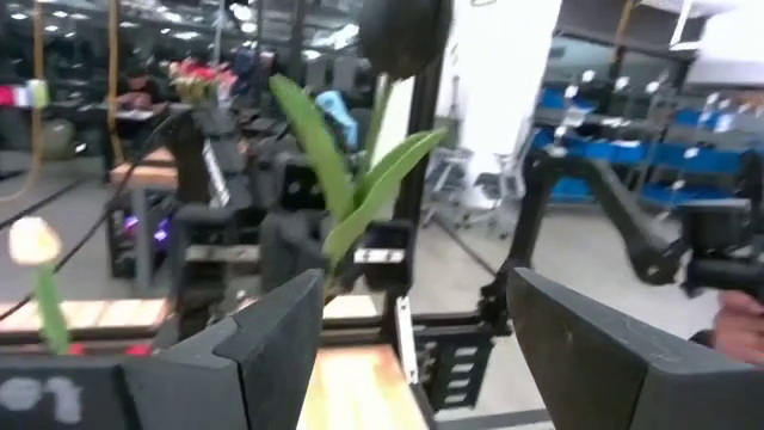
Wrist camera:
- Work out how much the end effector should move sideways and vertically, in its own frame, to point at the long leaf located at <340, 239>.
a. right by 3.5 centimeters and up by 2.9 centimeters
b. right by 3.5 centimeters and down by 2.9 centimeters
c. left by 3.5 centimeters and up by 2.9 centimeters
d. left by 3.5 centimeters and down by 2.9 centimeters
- d
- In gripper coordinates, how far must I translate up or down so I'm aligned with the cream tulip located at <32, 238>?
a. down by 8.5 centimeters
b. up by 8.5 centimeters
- a
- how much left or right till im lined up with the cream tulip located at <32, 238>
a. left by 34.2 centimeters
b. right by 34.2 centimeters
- a
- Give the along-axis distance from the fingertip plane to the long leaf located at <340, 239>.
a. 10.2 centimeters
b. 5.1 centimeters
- a
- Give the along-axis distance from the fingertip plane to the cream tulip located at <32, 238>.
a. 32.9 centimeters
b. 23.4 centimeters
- b
